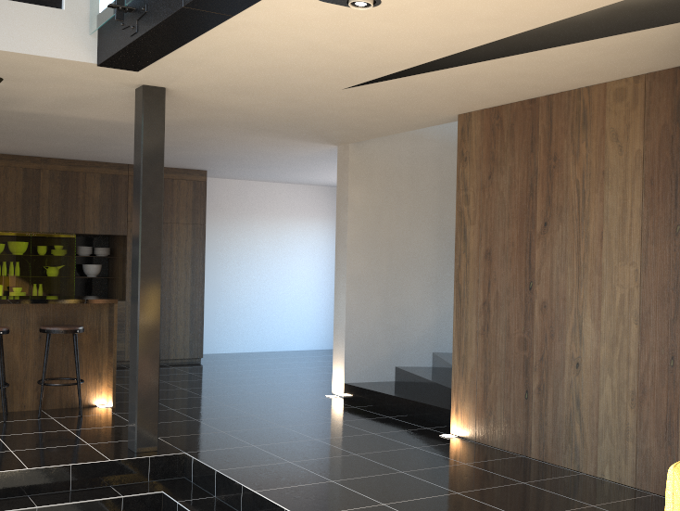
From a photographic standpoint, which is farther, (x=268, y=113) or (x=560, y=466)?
(x=268, y=113)

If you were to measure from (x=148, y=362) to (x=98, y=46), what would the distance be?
7.39 ft

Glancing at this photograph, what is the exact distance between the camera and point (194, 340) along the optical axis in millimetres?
11382

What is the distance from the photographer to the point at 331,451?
6201mm

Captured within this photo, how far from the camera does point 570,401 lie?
5.92 meters

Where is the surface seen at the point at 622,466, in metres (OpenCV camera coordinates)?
(1.86, 1.39, 5.54)

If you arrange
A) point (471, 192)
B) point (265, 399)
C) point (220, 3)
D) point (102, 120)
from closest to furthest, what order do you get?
point (220, 3) < point (471, 192) < point (102, 120) < point (265, 399)

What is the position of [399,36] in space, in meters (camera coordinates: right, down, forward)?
(0.33, -1.22, 4.65)

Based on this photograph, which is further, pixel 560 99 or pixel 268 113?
pixel 268 113

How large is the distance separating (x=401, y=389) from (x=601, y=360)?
299 centimetres

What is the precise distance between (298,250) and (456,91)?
7.48 metres

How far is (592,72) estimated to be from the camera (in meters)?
5.47

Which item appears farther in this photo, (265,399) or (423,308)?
(423,308)

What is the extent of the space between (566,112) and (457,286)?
1.71 meters

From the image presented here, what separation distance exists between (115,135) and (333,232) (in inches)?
227

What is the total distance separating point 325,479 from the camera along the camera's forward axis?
5388 mm

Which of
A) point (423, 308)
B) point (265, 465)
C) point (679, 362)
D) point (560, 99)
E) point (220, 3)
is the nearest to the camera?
point (220, 3)

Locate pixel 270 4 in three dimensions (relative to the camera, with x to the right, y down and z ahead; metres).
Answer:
(-0.35, -1.24, 4.08)

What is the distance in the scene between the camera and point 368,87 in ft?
19.6

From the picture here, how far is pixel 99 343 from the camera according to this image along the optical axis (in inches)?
306

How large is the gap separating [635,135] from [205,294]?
318 inches

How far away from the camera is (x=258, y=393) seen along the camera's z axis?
8808mm

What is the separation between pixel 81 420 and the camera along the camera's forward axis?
7.03 meters
